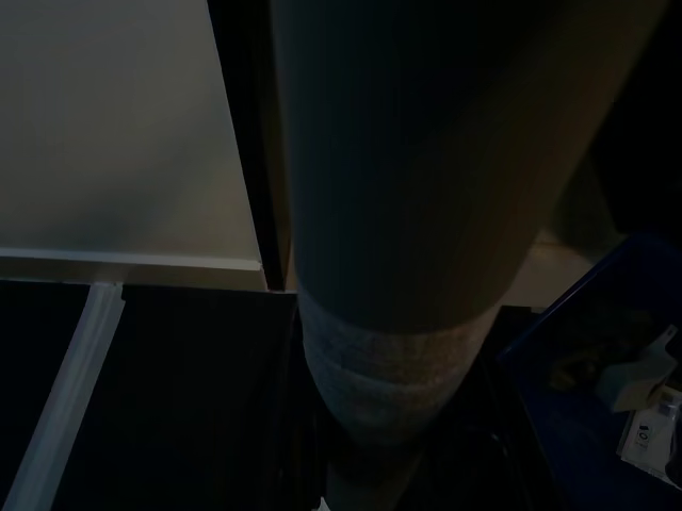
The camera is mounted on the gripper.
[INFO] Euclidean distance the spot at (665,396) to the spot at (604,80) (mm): 580
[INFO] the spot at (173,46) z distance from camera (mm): 441
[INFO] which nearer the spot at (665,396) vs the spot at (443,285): spot at (443,285)
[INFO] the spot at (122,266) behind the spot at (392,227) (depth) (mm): 761
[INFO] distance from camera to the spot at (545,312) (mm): 496
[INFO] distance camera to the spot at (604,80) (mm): 43
